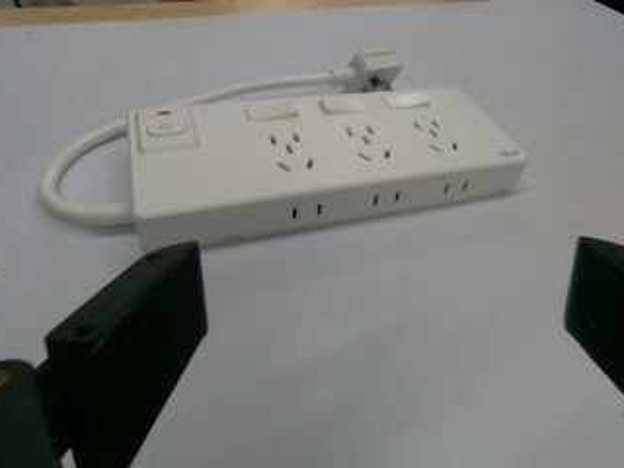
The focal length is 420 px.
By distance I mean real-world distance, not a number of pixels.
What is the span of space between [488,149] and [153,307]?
218mm

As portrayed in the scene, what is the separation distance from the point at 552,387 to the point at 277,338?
115mm

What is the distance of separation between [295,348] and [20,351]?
0.102m

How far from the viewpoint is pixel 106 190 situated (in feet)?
0.744

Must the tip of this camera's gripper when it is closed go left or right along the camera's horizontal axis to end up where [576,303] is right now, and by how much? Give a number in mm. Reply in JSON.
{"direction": "right", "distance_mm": 41}

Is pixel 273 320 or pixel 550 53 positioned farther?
pixel 550 53

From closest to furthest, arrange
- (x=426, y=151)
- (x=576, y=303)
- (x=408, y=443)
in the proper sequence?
1. (x=576, y=303)
2. (x=408, y=443)
3. (x=426, y=151)

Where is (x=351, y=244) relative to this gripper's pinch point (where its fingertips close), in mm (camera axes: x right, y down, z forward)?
(3, -2, 101)

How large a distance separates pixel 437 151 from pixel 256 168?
0.102m

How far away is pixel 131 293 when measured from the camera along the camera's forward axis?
7.6cm

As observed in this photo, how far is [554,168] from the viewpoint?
27.6 cm

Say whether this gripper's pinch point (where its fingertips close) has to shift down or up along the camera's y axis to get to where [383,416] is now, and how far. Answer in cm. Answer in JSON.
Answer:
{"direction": "down", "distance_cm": 6.0}

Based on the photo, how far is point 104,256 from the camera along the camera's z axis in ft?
0.651

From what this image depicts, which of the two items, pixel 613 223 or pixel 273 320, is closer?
pixel 273 320

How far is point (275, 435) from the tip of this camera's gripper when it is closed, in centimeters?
7.9

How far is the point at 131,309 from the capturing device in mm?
72

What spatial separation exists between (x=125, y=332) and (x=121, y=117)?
0.238 metres

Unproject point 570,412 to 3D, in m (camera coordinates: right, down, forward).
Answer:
(0.103, 0.071, 0.160)

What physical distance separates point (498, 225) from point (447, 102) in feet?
0.305

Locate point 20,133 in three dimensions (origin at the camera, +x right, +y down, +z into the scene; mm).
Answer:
(-167, -58, 255)

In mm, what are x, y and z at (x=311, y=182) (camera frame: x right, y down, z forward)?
(0, -25, 207)

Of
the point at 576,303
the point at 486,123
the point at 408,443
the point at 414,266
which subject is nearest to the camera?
the point at 576,303

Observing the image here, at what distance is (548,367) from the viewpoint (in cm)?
17.3

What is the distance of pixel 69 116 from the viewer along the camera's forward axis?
27.0 centimetres

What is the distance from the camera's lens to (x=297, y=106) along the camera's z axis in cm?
25.2

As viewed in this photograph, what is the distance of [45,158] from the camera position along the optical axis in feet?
0.792
